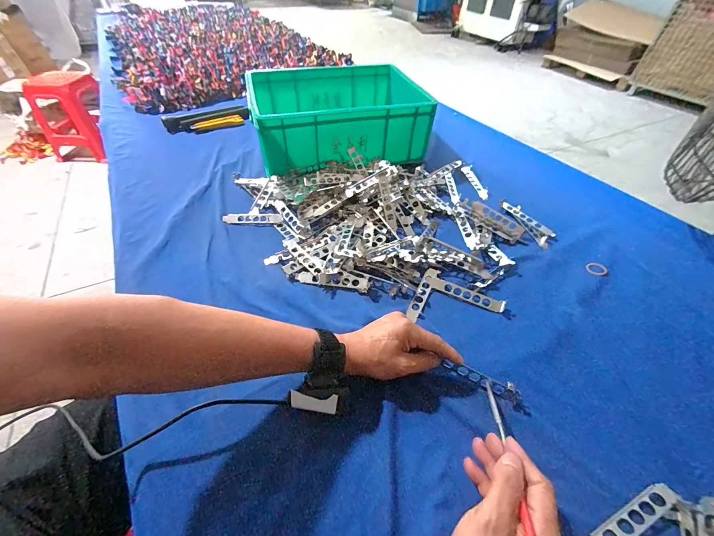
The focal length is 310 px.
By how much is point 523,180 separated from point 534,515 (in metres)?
0.694

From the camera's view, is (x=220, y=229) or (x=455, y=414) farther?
(x=220, y=229)

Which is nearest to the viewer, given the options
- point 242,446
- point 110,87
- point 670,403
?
point 242,446

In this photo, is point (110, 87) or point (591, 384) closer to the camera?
point (591, 384)

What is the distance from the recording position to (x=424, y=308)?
0.475 meters

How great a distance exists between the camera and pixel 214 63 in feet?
4.102

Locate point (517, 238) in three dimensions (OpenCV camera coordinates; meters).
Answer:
(0.307, -0.056, 0.588)

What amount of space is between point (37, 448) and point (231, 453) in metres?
0.286

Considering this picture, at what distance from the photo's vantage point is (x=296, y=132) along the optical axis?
653mm

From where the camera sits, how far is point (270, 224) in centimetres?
60.4

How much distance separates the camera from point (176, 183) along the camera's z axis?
0.698m

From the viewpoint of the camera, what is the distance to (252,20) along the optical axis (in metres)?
1.957

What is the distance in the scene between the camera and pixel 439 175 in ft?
2.379

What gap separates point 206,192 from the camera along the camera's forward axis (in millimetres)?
672

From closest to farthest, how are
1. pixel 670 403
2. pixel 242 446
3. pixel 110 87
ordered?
1. pixel 242 446
2. pixel 670 403
3. pixel 110 87

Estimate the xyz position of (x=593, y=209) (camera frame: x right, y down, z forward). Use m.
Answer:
(0.509, -0.125, 0.661)

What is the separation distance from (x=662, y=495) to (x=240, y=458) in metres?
0.436

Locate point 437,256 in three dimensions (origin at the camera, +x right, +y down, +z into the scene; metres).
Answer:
(0.139, -0.020, 0.531)

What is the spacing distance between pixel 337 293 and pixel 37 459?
43.3cm

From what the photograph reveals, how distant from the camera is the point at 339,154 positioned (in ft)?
2.373

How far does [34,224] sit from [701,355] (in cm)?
274.6

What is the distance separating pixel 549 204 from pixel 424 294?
0.414 m
